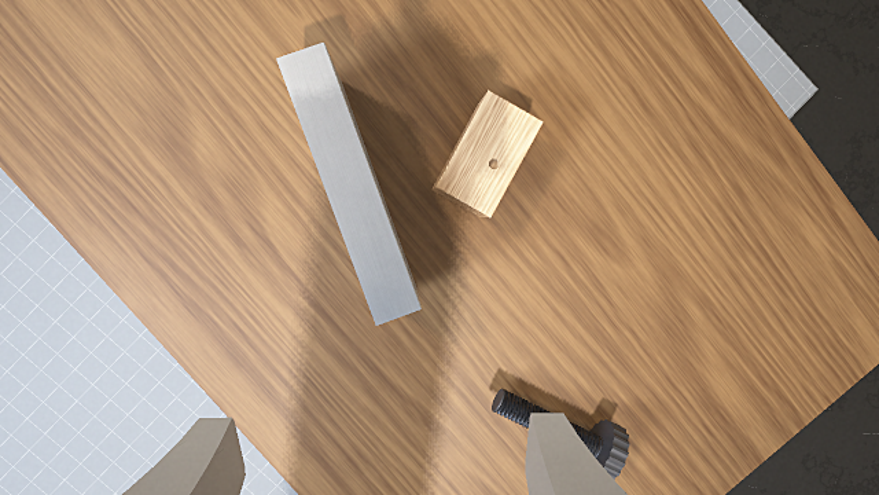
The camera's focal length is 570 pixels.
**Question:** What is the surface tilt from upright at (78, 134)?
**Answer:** 90 degrees

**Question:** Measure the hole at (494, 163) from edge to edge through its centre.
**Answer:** 0.6 cm

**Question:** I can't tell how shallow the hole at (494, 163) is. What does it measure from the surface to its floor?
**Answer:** 0.4 cm

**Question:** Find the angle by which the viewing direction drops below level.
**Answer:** 84 degrees

